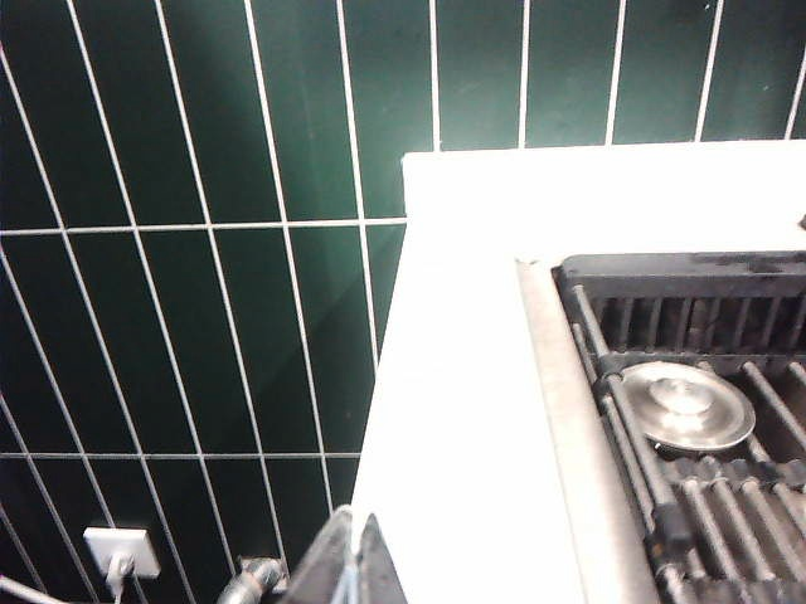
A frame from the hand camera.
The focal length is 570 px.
Question: Hey, how wide's the dark green wall tile @ (190, 316)? Roughly is fine.
Answer: 7 cm

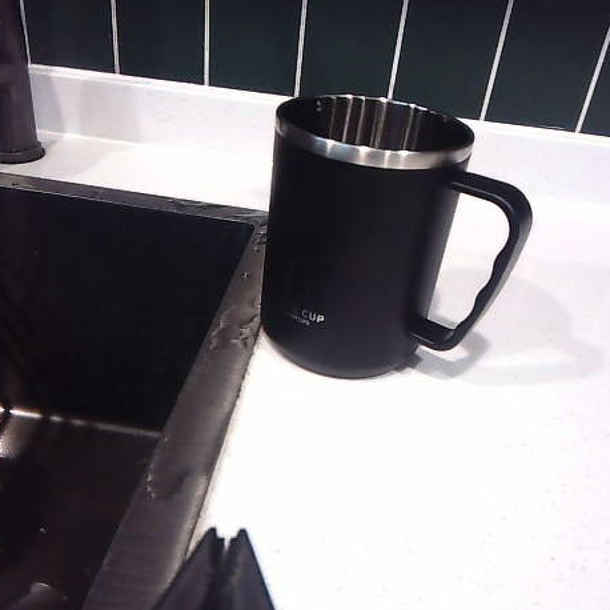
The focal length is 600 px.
Question: Hey, how wide's the mug @ (370, 233)? Roughly is fine.
Answer: 11 cm

